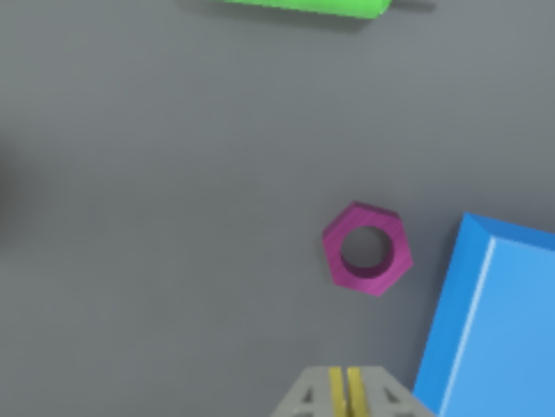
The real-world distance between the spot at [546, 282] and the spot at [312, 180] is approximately 0.060 m.
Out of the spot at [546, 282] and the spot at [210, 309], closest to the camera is the spot at [546, 282].
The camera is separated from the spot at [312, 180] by 0.173 m.
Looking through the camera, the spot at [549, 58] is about 0.165 m away.
